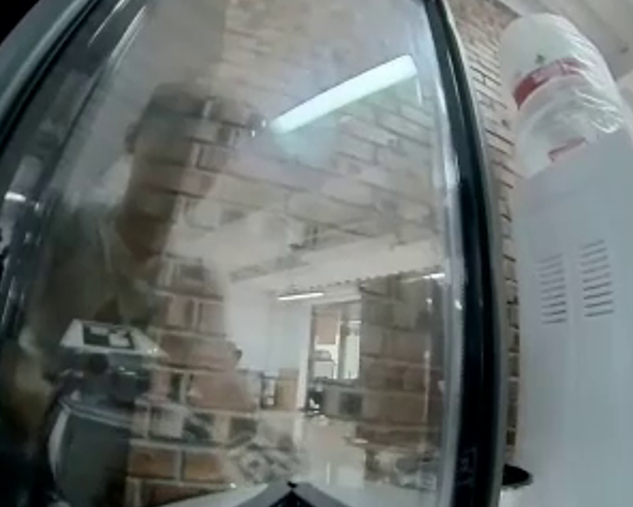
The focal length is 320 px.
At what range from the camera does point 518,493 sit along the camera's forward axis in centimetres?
32.3

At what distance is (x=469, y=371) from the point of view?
0.26 metres

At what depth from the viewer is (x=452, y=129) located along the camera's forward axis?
1.207 ft

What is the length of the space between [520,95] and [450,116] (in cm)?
49.3

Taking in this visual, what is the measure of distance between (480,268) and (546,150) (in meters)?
0.51

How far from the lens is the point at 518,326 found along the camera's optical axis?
0.54 m

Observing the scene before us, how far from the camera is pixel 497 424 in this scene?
228 mm

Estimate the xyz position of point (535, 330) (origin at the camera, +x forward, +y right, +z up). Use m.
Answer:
(0.505, 0.389, -0.119)

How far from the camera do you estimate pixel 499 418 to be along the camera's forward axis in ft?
0.76

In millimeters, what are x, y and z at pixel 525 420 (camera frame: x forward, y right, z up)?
(458, 368, -268)

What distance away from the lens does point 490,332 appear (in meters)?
0.27

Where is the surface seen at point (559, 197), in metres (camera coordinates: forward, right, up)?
(0.530, 0.437, 0.118)

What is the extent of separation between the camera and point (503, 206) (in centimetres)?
87.2

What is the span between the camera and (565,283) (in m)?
0.48
